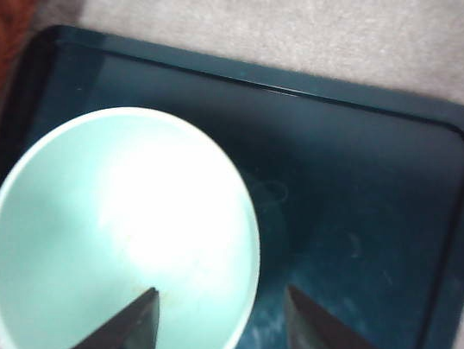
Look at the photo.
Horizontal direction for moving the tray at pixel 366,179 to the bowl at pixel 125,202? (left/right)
left

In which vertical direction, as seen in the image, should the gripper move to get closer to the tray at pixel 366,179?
up

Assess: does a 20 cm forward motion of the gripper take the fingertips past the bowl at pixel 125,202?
yes

